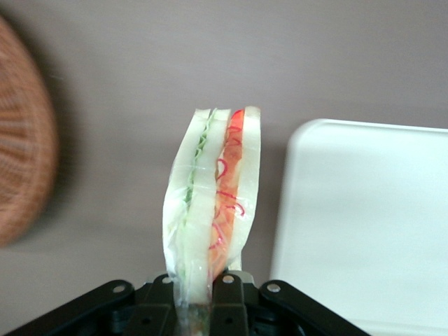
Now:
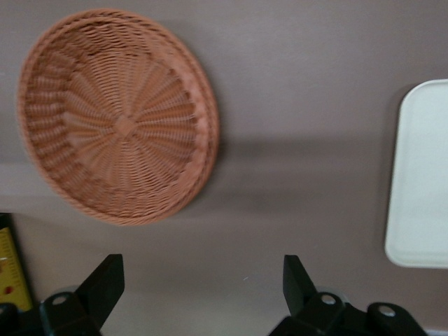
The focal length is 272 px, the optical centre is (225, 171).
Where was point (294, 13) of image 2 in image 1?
[175, 12]
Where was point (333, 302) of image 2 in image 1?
on the gripper
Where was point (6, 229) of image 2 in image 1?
out of view
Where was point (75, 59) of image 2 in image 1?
out of view
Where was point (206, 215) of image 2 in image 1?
[58, 253]
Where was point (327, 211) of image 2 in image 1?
hidden
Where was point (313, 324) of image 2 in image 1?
on the gripper
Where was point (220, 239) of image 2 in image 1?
[77, 284]
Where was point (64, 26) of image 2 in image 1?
out of view
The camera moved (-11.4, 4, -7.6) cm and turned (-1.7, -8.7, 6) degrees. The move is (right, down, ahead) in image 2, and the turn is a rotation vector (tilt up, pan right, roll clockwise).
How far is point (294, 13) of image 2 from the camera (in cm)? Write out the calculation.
In image 1: (175, 12)
Lens distortion: small
Corrected for the turn = (175, 12) rotated by (1.7, 8.7, -6) degrees = (200, 8)
Shift in x = 200 - 294 = -94 px
Pixels from centre = 200 - 225 = -25 px
Depth = (focal length × move right - pixels from centre × move ahead) / shift = (272 × (-11.4) - (-25) × (-7.6)) / (-94) = (-3100.8 - 190) / (-94) = -3290.8 / (-94) = 35.0 cm
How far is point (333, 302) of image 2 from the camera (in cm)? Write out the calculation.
In image 1: it moves with the camera, so can't triangulate
Depth by eye ≈ 10.1 cm
